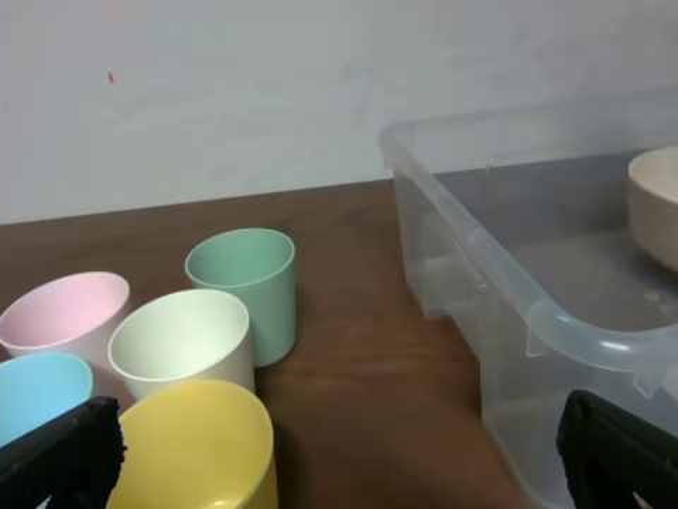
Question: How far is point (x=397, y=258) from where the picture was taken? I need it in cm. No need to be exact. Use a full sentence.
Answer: From where the picture was taken, point (x=397, y=258) is about 45 centimeters away.

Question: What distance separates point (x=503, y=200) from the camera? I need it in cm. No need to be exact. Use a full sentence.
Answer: Measured from the camera, point (x=503, y=200) is 40 centimeters away.

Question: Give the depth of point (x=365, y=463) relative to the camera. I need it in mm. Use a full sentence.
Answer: The estimated depth of point (x=365, y=463) from the camera is 268 millimeters.

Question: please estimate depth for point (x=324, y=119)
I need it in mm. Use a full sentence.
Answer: Point (x=324, y=119) appears at a camera distance of 556 millimeters.

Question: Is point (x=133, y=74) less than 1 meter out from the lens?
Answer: yes

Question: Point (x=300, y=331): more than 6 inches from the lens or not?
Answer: yes

